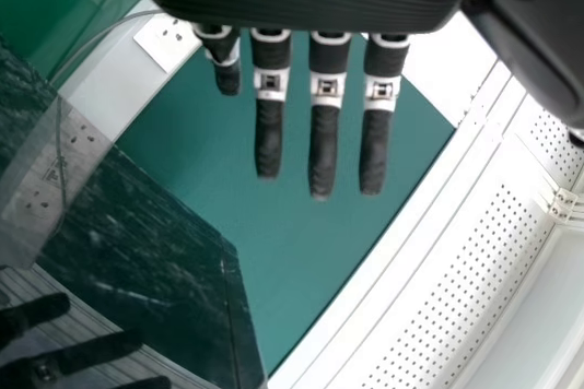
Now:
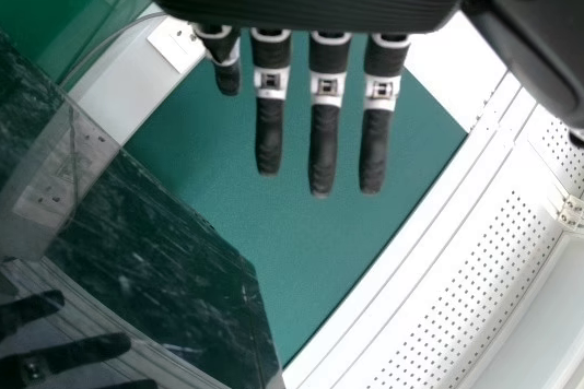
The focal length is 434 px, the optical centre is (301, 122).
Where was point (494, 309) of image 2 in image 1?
[488, 304]
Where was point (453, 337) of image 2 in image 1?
[447, 332]
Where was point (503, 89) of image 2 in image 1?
[490, 83]
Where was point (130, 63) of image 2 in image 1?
[118, 63]
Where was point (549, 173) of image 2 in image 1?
[539, 166]
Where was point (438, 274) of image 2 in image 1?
[429, 270]
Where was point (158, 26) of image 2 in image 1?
[143, 26]
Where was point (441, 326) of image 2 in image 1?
[434, 321]
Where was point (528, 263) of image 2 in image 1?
[521, 257]
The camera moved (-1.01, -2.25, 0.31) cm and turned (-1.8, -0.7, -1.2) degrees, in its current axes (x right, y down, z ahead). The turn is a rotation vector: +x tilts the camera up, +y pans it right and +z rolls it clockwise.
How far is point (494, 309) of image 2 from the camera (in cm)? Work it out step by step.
Match in image 1: (488, 304)
Lens distortion: too large to triangulate
Depth by eye ≈ 55.9 cm
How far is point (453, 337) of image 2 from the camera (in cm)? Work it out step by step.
Match in image 1: (447, 332)
Lens distortion: too large to triangulate
Depth by eye ≈ 54.7 cm
